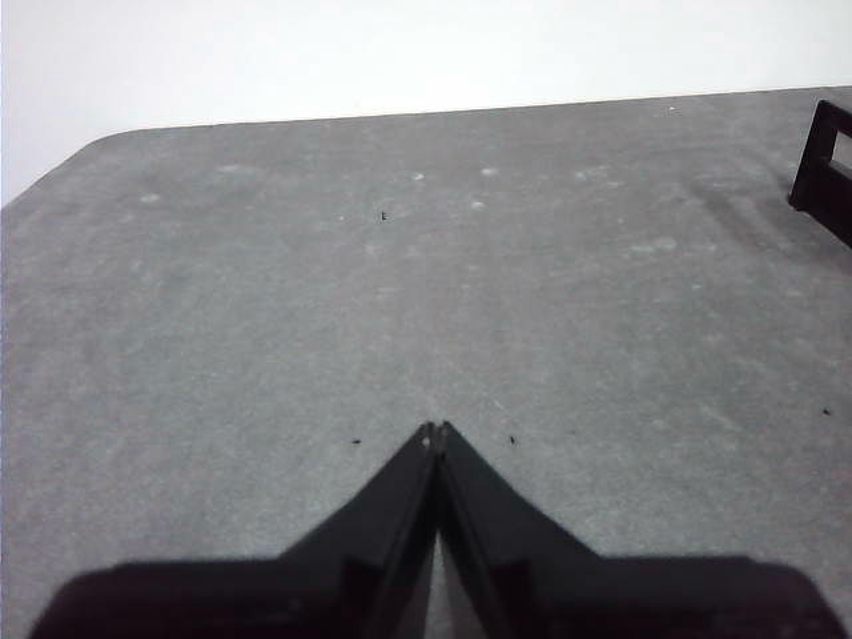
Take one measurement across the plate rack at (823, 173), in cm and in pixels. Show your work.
True span ≈ 8.4 cm
Edges: (820, 100), (820, 222)
Span in the image = 222 − 100 = 122 px
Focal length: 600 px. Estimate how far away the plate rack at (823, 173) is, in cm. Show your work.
Depth = focal length × true span ÷ span in the image = 600 × 8.4 ÷ 122 = 41.3 cm
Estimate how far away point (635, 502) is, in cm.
24.8
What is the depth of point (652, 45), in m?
0.683
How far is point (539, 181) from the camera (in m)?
0.526
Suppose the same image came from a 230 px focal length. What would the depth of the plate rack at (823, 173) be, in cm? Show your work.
Depth = focal length × true span ÷ span in the image = 230 × 8.4 ÷ 122 = 15.8 cm
